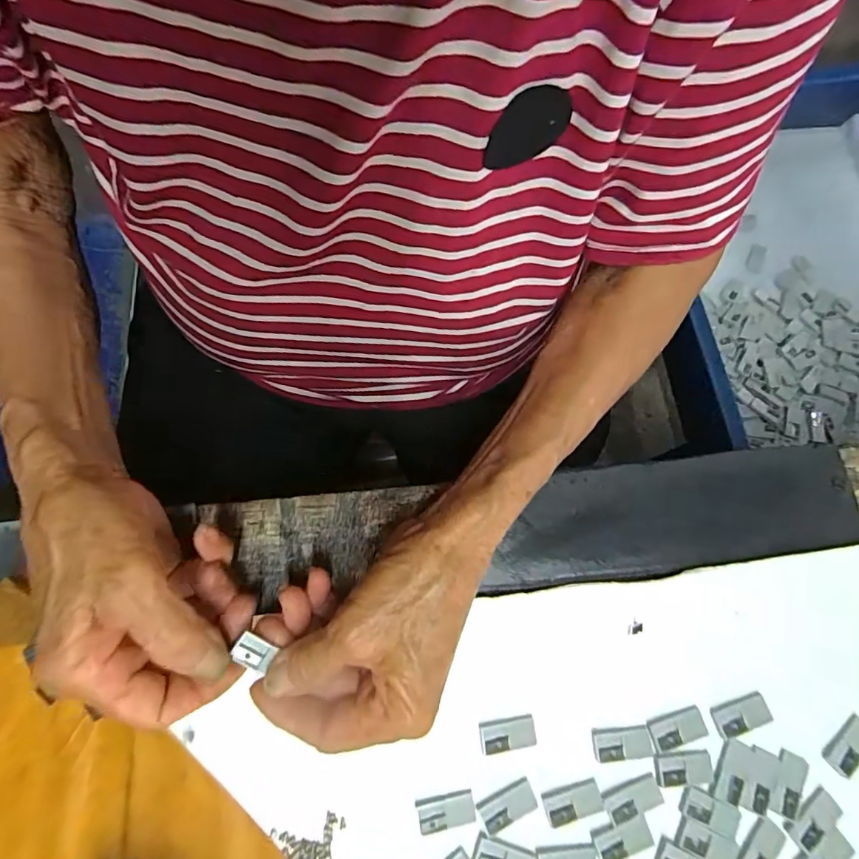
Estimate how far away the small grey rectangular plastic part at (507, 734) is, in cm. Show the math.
Edges: (480, 739), (535, 729)
True size ~ 2.7 cm
Size in the image = sqrt((535 - 480)**2 + (739 - 729)**2) = 56 px
Focal length ~ 500 px
Distance from the camera = focal length * true size / size in the image = 500 * 2.7 / 56 = 24.1 cm
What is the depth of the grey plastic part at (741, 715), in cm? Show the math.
Edges: (715, 726), (766, 704)
True size ~ 2.8 cm
Size in the image = sqrt((766 - 715)**2 + (726 - 704)**2) = 56 px
Distance from the camera = focal length * true size / size in the image = 500 * 2.8 / 56 = 25.0 cm
